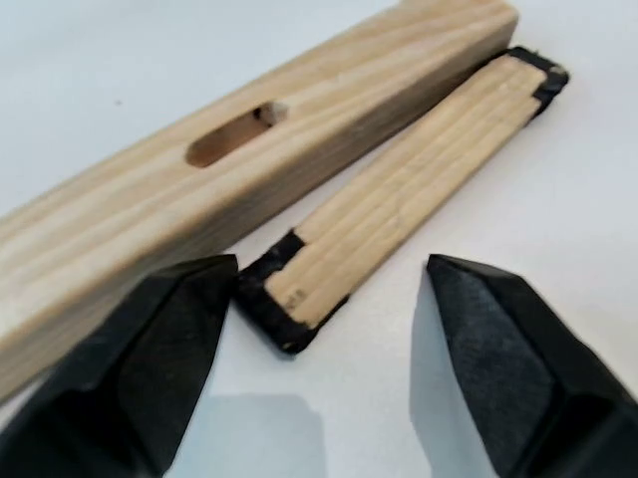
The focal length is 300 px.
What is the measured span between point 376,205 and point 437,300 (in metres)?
0.04

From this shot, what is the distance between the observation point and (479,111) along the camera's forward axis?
0.11m

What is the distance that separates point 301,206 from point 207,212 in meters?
0.03

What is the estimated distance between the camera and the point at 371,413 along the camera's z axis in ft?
0.27

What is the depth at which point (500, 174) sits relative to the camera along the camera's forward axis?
4.37 inches

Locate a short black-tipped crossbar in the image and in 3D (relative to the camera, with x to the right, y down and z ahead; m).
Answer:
(399, 190), at (0.025, -0.021, 0.101)

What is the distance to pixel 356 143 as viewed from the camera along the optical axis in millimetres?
107

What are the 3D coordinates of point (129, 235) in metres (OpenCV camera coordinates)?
(-0.052, -0.005, 0.081)

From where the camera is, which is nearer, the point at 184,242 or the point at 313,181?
the point at 184,242

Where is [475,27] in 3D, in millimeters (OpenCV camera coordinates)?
(56, -84, 112)

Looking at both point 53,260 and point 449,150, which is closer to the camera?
point 53,260

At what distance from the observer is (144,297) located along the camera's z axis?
0.210 ft

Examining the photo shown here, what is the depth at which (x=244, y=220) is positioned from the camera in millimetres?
97

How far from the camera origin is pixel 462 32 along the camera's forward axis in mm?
111

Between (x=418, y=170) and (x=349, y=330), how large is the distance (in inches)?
2.30

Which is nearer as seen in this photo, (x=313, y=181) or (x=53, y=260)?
(x=53, y=260)

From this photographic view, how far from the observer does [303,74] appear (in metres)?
0.10

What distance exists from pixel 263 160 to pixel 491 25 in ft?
0.34
